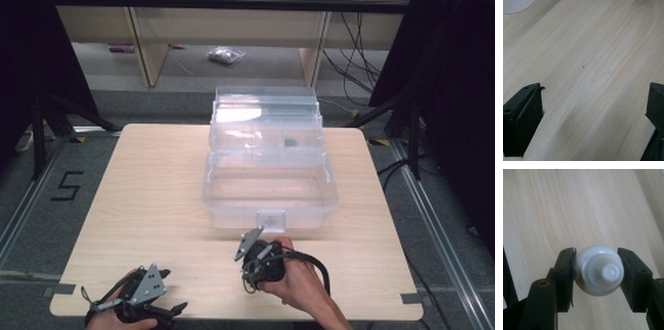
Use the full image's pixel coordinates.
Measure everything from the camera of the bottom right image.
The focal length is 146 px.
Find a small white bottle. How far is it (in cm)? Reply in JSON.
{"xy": [599, 271], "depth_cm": 7.8}
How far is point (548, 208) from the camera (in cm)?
16.9
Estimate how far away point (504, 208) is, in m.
0.17
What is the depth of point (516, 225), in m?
0.16
